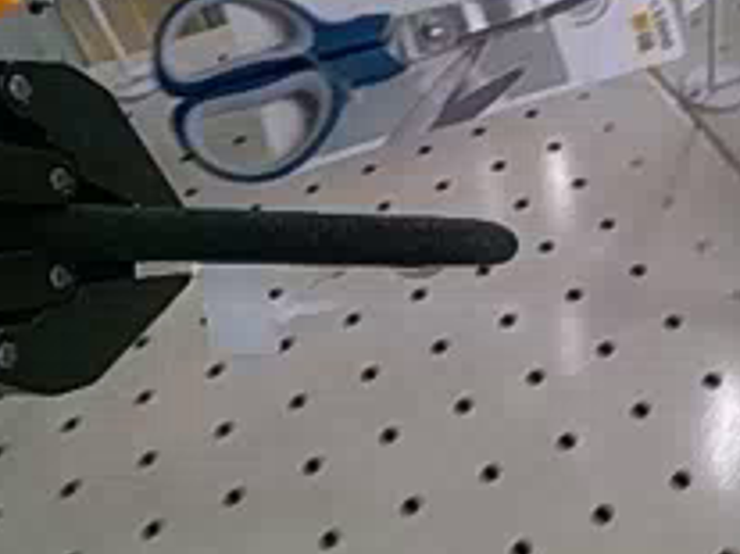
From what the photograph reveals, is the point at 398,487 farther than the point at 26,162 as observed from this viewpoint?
Yes

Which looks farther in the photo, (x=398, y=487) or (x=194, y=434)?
(x=194, y=434)

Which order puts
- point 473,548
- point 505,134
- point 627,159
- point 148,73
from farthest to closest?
point 148,73 → point 505,134 → point 627,159 → point 473,548

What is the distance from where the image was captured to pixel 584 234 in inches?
12.79

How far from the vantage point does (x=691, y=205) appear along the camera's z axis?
0.32 meters

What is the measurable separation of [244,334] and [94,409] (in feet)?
0.21

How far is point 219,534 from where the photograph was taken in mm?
281

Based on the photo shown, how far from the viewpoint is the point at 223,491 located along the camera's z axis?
292 mm

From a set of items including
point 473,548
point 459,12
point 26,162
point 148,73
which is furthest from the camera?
point 148,73

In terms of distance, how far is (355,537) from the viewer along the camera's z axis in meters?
0.27

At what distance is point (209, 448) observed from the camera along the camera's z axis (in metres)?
0.30

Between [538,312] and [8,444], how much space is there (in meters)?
0.21

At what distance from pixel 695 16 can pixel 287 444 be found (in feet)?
1.03

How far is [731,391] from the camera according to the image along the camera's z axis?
261 mm

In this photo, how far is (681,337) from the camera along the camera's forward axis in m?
0.28

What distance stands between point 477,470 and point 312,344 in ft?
0.29

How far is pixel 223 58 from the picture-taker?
294 mm

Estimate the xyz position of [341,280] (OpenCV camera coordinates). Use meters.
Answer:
(-0.011, 0.001, 0.342)

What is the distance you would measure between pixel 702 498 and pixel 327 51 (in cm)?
20.5

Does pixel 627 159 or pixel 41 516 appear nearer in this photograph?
pixel 41 516

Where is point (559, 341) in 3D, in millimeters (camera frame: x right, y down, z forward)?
(73, 25, 293)

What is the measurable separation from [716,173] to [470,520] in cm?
19.0

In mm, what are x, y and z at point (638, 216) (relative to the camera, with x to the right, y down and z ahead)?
(117, -26, 323)
